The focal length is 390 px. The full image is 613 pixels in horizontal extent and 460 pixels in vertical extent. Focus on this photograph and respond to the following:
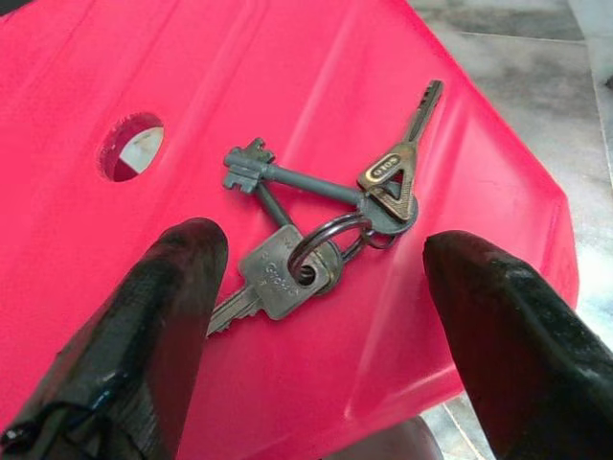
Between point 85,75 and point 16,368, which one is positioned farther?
point 85,75

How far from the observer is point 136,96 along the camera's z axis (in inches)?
6.37

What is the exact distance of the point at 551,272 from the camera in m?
0.103

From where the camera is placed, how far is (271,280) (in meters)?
0.105

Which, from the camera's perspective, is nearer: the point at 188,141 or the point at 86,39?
the point at 188,141

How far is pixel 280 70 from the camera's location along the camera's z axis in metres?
0.146

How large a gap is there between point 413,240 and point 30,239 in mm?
134

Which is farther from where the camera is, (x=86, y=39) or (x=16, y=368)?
(x=86, y=39)

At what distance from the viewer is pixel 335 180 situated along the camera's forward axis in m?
0.123

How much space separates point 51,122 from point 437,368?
17.8 centimetres

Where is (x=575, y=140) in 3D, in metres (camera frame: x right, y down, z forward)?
(0.396, -0.119, 0.557)

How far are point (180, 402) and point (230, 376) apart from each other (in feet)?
0.129

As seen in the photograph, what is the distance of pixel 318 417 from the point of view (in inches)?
3.82

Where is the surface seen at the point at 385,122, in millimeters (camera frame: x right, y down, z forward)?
(27, -33, 126)

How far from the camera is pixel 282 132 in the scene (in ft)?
0.444

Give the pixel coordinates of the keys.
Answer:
(321, 235)

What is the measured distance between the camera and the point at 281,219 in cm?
11.4

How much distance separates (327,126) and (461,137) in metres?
0.043
